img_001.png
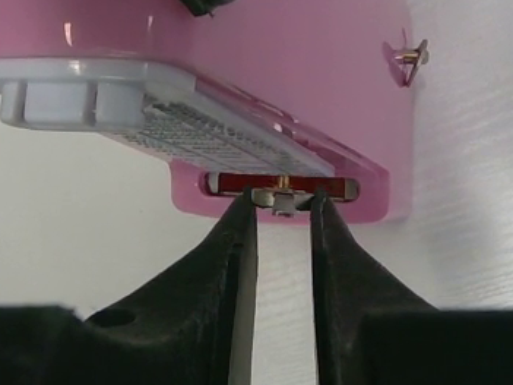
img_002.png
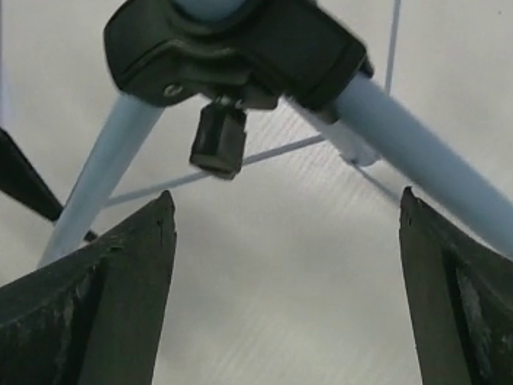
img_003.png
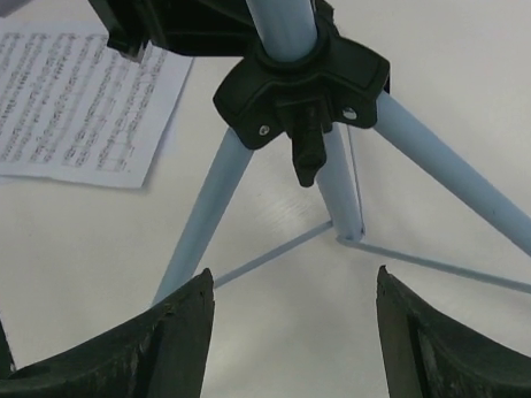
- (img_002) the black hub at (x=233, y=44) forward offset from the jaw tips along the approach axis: 0.02 metres
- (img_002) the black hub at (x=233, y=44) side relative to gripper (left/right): Left
